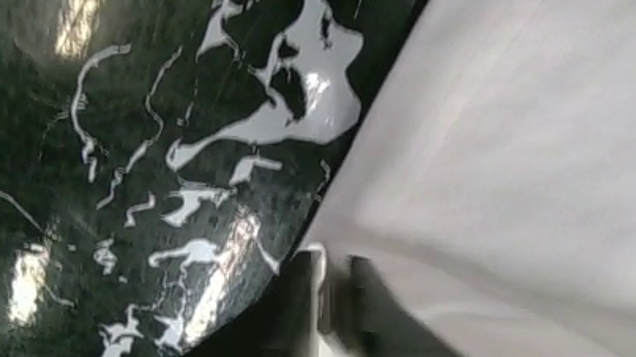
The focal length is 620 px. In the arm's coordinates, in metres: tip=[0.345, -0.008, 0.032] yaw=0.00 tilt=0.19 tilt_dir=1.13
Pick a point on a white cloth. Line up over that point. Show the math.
White cloth: pixel (600, 136)
Where the gripper would land: (325, 212)
Offset right in the picture ≈ 0.071 m
Offset up in the picture ≈ 0.022 m
Picture right, in the arm's axes = (cos(yaw), sin(yaw)) = (cos(0.00), sin(0.00)) = (1.000, 0.000)
Picture up, in the arm's axes = (-sin(yaw), cos(yaw)) = (0.000, 1.000)
Move = offset right × picture right + offset up × picture up = 0.071 × (1.000, 0.000) + 0.022 × (0.000, 1.000) = (0.071, 0.022) m
Goal = tip + move = (0.345, -0.008) + (0.071, 0.022) = (0.416, 0.014) m
Length of the move = √(0.071² + 0.022²) = 0.074 m
Lined up to begin with (within 0.02 m)? 0.074 ≥ 0.02, so no
